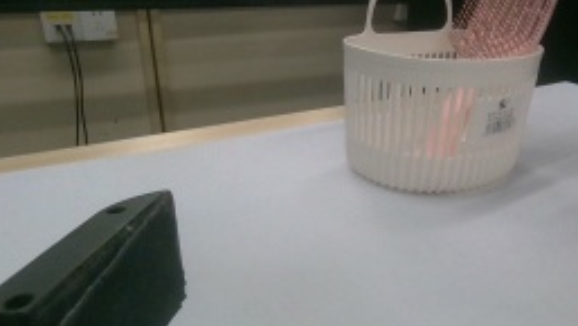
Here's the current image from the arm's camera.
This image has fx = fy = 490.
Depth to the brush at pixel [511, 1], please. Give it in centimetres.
Approx. 36.4 cm.
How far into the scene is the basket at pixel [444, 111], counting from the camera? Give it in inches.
Approx. 12.5 in.
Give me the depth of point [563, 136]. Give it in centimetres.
Approx. 45.1 cm.
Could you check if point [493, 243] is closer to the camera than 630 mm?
Yes.
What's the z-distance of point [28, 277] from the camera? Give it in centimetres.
Approx. 6.9 cm.
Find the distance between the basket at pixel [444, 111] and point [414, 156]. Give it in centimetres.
Approx. 3.8 cm.
